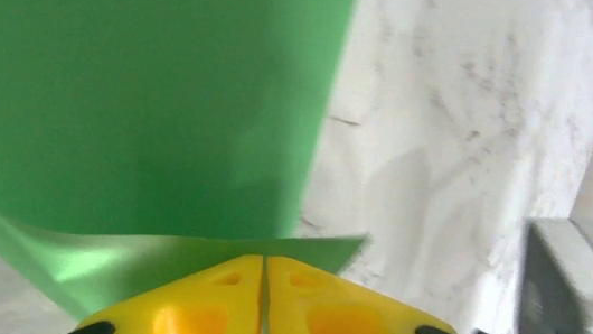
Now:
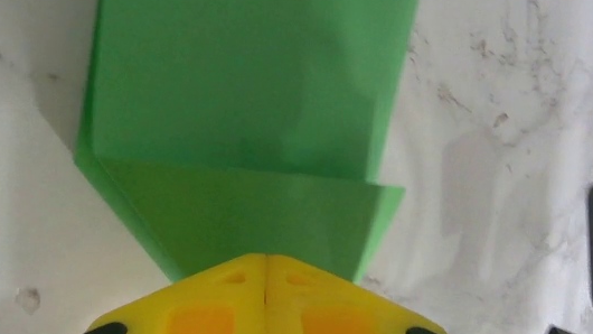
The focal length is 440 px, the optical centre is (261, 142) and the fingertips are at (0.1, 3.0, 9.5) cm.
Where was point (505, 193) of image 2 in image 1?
[456, 206]
